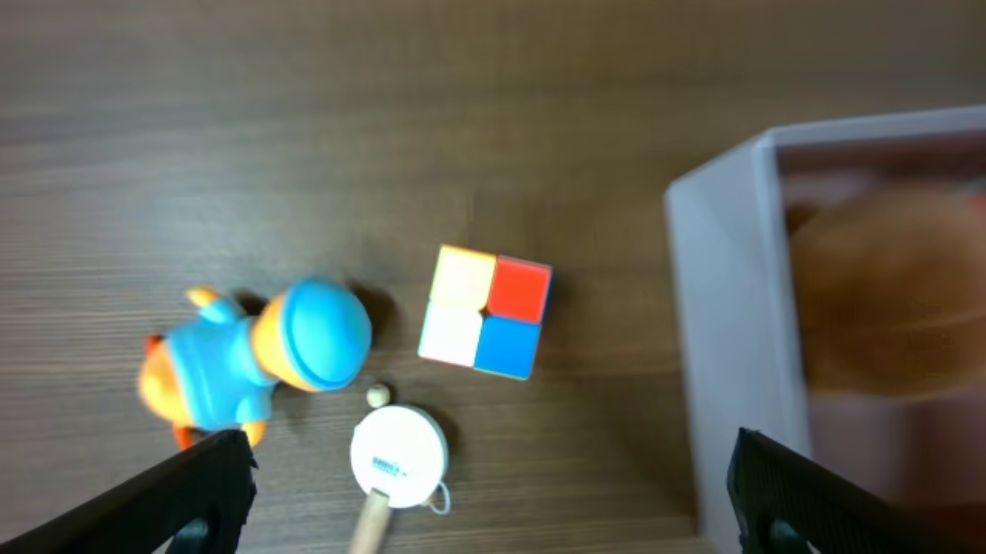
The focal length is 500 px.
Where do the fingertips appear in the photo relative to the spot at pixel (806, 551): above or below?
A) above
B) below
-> A
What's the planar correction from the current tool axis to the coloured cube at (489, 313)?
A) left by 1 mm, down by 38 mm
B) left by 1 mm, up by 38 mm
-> A
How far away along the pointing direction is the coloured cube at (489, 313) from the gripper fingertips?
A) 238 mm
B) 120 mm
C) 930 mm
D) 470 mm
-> B
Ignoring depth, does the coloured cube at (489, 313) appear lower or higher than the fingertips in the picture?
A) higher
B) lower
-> A
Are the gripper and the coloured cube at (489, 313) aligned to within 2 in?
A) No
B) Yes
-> B
